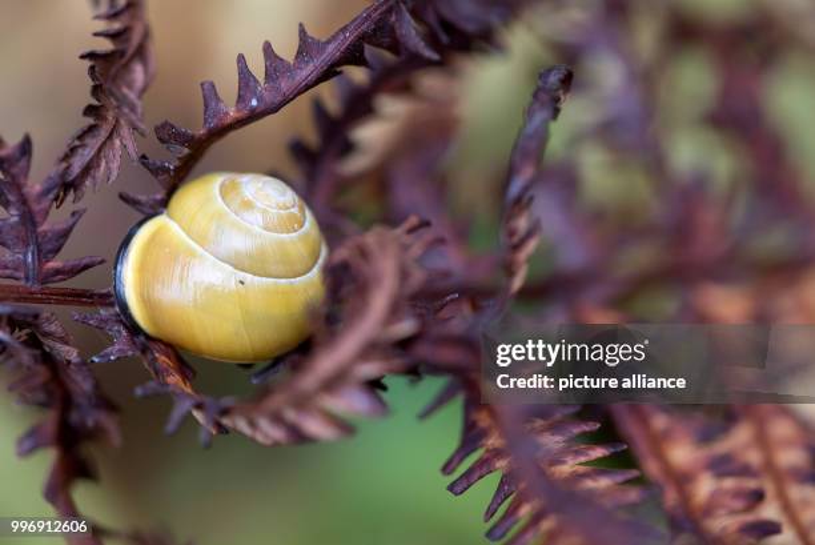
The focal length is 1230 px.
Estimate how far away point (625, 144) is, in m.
0.170
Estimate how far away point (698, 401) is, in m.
0.142
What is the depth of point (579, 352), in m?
0.134
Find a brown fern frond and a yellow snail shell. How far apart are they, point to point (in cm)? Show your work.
Brown fern frond: at (529, 173), depth ~ 11.5 cm
Yellow snail shell: at (224, 269), depth ~ 11.8 cm
Offset in the image plane ~ 3.0 cm
Depth offset = 11.8 - 11.5 = 0.3 cm
Total distance = sqrt(offset in the image plane**2 + depth offset**2) = sqrt(3.0**2 + 0.3**2) = 3.0 cm
